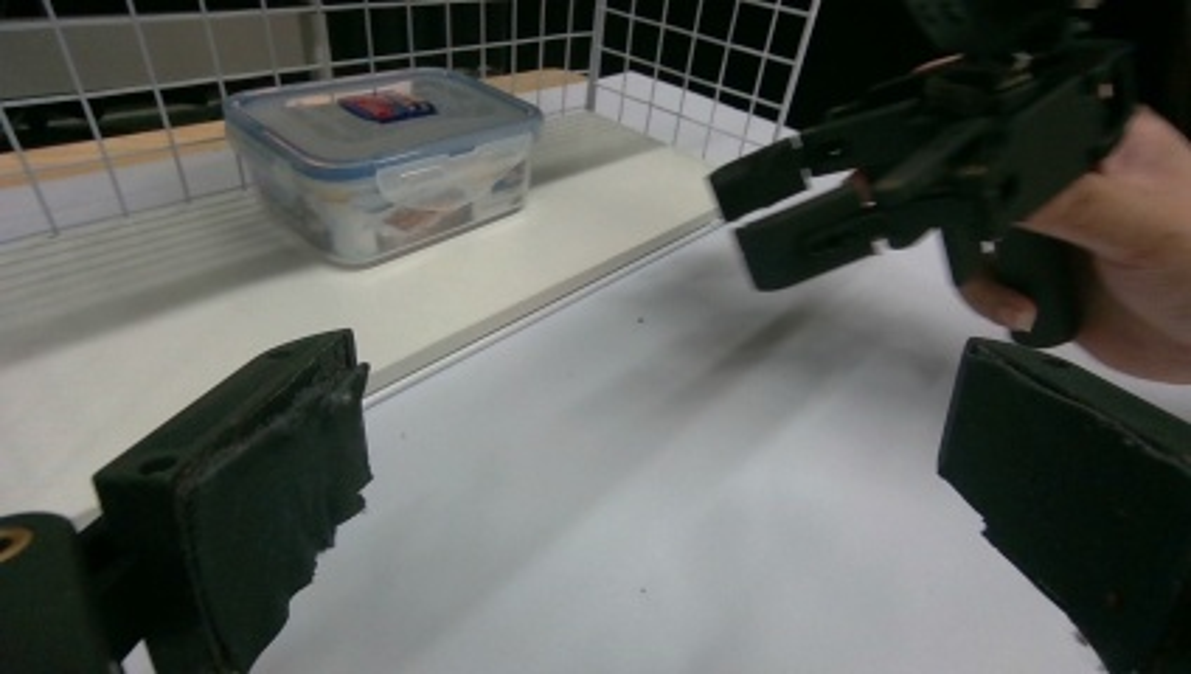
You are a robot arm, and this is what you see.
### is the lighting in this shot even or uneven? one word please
uneven

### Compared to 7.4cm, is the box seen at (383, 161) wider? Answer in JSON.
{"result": true}

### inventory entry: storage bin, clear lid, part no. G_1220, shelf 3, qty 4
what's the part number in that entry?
it's G_1220

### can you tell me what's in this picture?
a clear plastic container with a blue-edged lid sits on a white shelf by a wire grid, with dark gripper jaws in the foreground and a hand holding another dark gripper on the right.

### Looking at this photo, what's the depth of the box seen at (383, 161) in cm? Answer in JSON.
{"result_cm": 23.8}

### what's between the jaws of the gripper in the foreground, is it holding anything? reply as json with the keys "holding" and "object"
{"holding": false, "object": null}

